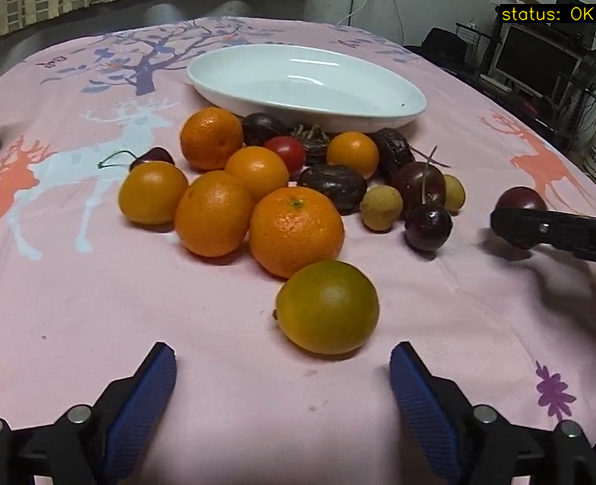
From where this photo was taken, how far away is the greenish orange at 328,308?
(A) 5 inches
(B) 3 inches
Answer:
(A) 5 inches
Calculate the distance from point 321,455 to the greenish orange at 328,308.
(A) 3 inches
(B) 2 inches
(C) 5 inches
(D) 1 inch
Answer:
(B) 2 inches
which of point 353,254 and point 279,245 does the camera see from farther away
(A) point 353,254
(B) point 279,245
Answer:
(A) point 353,254
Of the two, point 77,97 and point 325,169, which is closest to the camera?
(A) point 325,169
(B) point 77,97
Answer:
(A) point 325,169
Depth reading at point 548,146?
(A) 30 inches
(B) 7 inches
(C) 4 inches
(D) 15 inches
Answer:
(D) 15 inches
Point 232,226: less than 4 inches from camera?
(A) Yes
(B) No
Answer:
(B) No
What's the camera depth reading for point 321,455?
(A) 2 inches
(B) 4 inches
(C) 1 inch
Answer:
(B) 4 inches
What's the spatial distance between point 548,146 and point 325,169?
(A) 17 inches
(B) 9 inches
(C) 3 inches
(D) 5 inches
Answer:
(A) 17 inches
